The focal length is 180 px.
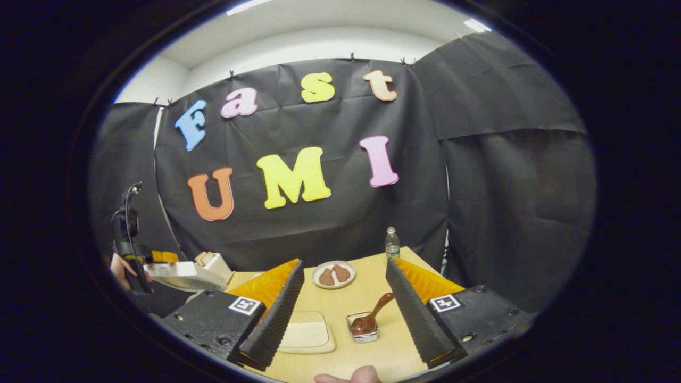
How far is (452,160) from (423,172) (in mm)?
222

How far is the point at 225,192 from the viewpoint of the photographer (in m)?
0.786

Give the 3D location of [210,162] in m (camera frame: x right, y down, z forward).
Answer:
(-0.748, -0.217, 0.742)

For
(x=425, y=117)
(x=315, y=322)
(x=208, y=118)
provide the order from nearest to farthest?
(x=315, y=322) < (x=208, y=118) < (x=425, y=117)

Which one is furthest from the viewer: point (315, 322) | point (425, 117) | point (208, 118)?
point (425, 117)

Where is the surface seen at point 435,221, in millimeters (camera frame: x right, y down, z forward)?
(636, 197, 1000)

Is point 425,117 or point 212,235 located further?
point 425,117

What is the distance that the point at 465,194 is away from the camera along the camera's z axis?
0.819 meters

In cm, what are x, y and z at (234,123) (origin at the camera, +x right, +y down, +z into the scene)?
(-60.9, -47.0, 74.7)

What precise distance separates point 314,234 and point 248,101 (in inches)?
38.21

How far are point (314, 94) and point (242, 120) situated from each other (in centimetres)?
45.2

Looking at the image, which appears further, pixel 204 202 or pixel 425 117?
pixel 425 117

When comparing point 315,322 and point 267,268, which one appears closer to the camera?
point 315,322

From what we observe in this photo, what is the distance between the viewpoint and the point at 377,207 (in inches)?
36.39

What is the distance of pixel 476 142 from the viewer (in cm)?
65.1

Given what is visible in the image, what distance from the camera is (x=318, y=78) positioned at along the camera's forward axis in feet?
2.635

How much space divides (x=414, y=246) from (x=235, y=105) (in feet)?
4.967

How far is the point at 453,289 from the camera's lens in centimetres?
7.3

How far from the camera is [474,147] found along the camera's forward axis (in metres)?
0.682

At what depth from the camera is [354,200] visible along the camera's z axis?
897 millimetres

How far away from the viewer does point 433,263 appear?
1050mm

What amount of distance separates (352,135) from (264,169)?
1.730 feet

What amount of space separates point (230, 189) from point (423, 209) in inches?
45.60
